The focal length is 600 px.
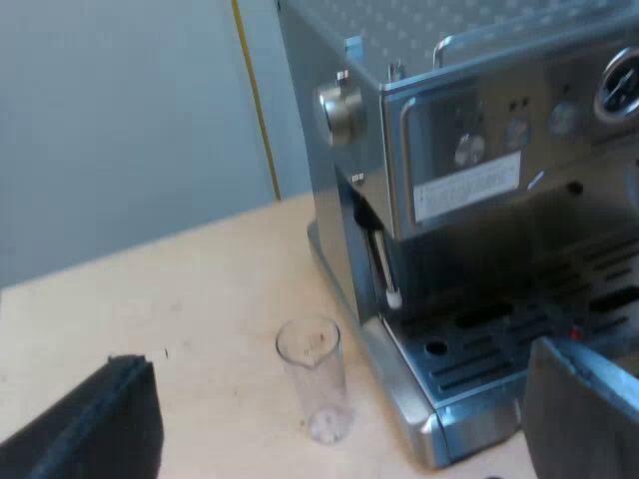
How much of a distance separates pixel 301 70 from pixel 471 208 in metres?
0.191

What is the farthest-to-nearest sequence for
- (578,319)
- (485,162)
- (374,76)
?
1. (578,319)
2. (485,162)
3. (374,76)

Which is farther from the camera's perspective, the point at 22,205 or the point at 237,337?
the point at 22,205

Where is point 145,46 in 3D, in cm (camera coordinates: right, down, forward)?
(-32.2, -36.8, 107.7)

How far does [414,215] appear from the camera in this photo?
0.365 m

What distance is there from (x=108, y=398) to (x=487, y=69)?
0.928 ft

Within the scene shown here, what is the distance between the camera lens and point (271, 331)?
2.130 ft

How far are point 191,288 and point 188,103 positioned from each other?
556 millimetres

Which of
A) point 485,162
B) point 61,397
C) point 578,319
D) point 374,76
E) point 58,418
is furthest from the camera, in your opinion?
point 61,397

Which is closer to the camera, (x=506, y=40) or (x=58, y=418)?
(x=58, y=418)

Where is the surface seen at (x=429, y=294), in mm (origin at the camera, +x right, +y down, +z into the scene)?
(96, 38, 569)

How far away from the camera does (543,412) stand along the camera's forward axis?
11.2 centimetres

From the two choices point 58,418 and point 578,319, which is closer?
point 58,418

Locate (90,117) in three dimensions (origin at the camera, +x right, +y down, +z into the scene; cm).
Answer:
(-43.0, -24.9, 110.5)

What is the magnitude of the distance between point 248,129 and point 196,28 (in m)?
0.219

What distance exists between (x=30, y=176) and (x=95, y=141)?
0.439 ft

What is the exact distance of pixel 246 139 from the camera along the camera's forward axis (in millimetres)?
1246

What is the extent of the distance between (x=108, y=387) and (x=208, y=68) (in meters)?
1.120

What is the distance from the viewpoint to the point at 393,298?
1.743 feet

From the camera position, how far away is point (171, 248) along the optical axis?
0.789 metres

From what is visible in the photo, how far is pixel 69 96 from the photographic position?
1.075 meters

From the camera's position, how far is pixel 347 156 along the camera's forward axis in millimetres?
423

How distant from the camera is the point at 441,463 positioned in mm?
483
